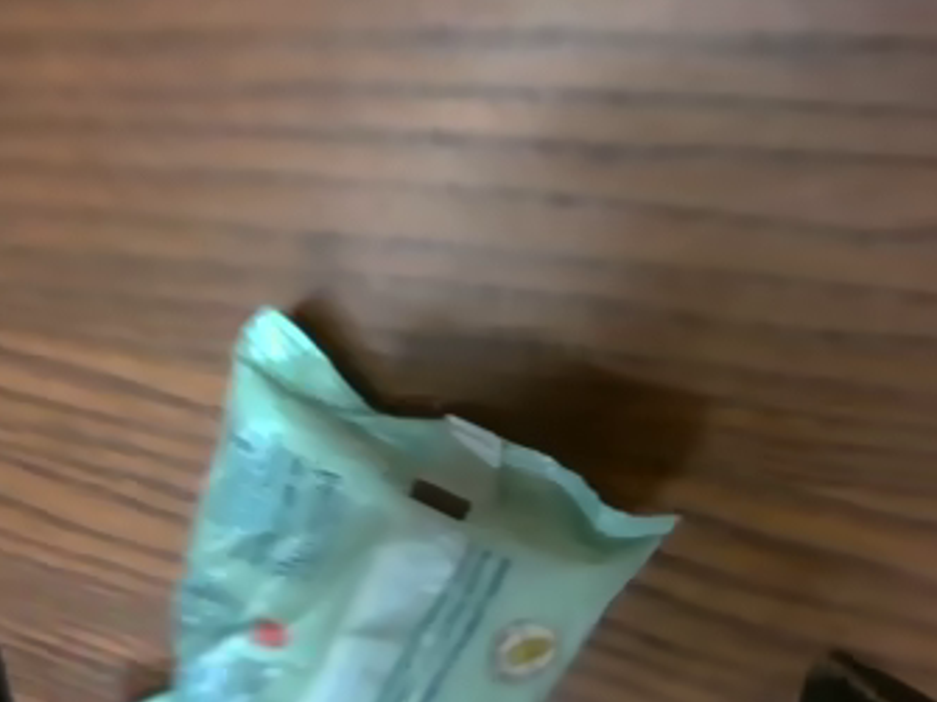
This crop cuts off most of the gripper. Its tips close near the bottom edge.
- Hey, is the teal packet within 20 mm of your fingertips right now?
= No.
